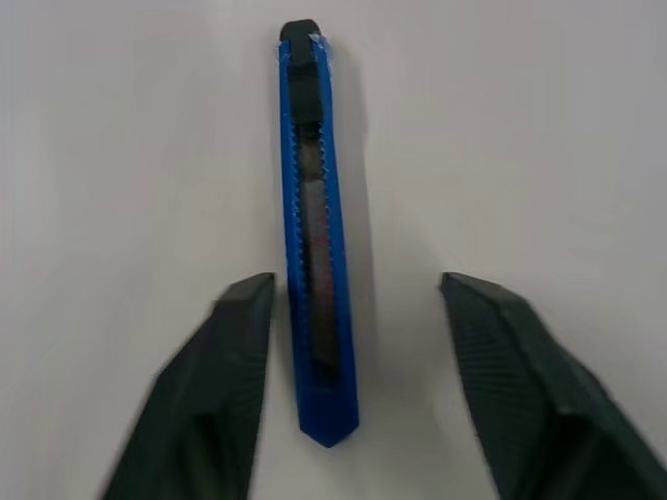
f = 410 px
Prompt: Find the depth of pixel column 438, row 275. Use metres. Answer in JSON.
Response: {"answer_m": 0.102}

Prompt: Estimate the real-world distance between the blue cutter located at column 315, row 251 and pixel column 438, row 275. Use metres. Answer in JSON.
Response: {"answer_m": 0.031}

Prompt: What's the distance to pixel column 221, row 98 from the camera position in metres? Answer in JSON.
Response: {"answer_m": 0.123}

